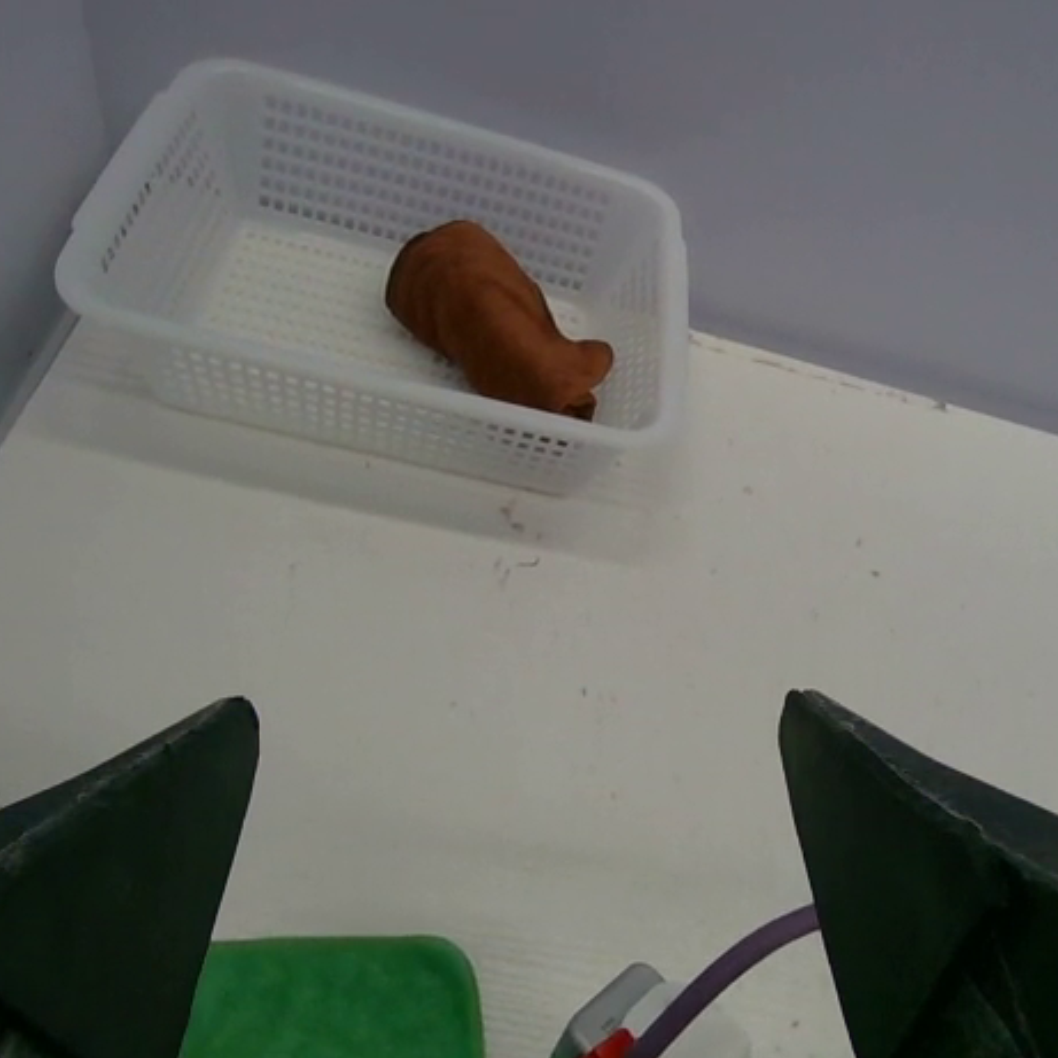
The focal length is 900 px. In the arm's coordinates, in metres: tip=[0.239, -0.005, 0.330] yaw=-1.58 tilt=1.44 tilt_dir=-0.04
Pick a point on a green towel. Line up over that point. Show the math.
Green towel: at (343, 1020)
Spot straight below the gripper: (368, 996)
Gap right in the picture: about -0.011 m
Gap up in the picture: about -0.010 m
Picture right, in the arm's axes = (cos(yaw), sin(yaw)) = (cos(-1.58), sin(-1.58)) = (-0.009, -1.000)
Picture up, in the arm's axes = (-sin(yaw), cos(yaw)) = (1.000, -0.009)
Move = gap right * picture right + gap up * picture up = -0.011 * (-0.009, -1.000) + (-0.010) * (1.000, -0.009) = (-0.010, 0.011) m
Target = tip + move = (0.239, -0.005) + (-0.010, 0.011) = (0.229, 0.006) m
Length of the move = sqrt((-0.010)^2 + 0.011^2) = 0.015 m
Lined up before moving (within 0.02 m)? 0.015 < 0.02, so yes
